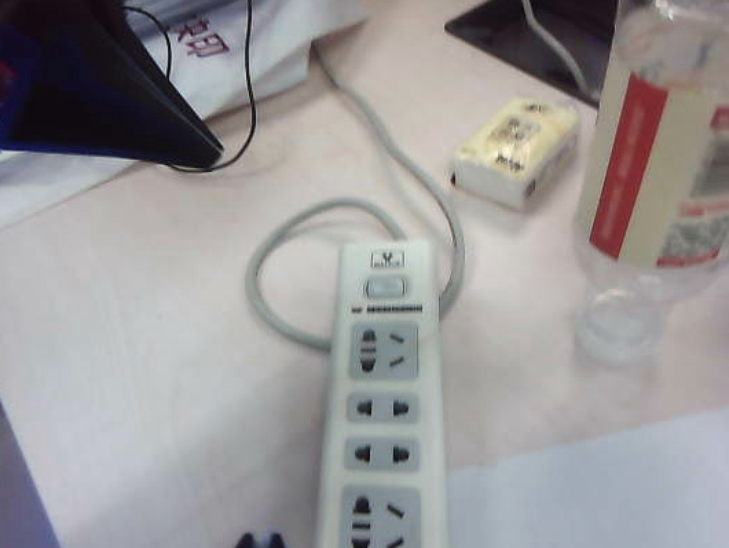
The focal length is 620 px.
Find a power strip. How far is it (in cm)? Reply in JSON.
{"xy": [383, 526], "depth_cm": 26.7}
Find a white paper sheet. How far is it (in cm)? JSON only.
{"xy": [621, 530], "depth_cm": 28.5}
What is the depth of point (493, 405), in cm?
33.2
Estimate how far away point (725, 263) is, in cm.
36.3
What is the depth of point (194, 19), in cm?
57.1
